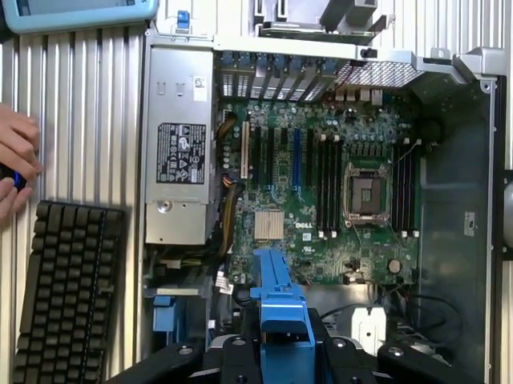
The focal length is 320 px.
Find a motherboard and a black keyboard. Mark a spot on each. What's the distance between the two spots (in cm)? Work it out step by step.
Motherboard: pixel (326, 168), depth ≈ 49.8 cm
Black keyboard: pixel (77, 244), depth ≈ 45.5 cm
Offset across the image ≈ 38.8 cm
Depth offset = 49.8 - 45.5 = 4.3 cm
Total distance = √(offset across the image² + depth offset²) = √(38.8² + 4.3²) = 39.0 cm
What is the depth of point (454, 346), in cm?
42.4
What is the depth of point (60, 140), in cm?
48.8
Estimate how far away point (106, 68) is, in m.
0.49
